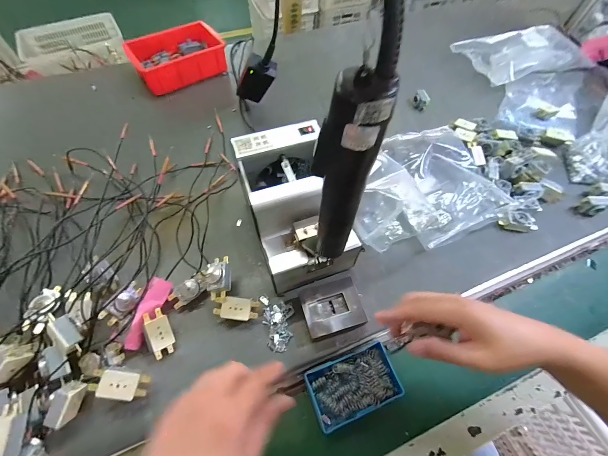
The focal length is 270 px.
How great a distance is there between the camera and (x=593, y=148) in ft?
1.702

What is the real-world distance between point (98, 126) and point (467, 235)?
84.6cm

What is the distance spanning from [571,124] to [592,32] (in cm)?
33.9

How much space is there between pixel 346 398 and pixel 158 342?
0.252 m

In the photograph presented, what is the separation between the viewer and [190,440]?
199 mm

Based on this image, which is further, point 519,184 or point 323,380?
point 519,184

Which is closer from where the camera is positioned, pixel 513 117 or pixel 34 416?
pixel 34 416

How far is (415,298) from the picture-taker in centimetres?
27.9

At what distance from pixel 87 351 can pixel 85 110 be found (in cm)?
59.5

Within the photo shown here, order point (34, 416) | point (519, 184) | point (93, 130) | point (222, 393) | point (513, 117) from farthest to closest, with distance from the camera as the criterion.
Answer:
point (93, 130) > point (513, 117) > point (519, 184) > point (34, 416) > point (222, 393)

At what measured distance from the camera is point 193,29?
656mm

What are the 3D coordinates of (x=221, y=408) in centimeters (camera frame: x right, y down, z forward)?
(-6.5, 14.4, 21.7)

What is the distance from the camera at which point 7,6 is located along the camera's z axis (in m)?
1.574

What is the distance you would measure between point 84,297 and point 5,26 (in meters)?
2.321

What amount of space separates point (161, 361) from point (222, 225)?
233 mm

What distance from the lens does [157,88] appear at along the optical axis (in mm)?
600

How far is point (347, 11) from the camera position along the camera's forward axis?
1694 mm

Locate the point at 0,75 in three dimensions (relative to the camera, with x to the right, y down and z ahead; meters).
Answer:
(-1.667, -0.838, 1.497)

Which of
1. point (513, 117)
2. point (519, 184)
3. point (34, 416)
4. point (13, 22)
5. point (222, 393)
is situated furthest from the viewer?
point (13, 22)

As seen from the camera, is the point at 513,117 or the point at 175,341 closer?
the point at 175,341

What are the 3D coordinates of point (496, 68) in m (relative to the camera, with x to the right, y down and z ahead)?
(0.437, -0.364, 0.621)

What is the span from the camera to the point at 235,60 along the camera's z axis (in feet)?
2.251

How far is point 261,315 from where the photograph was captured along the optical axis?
15.18 inches
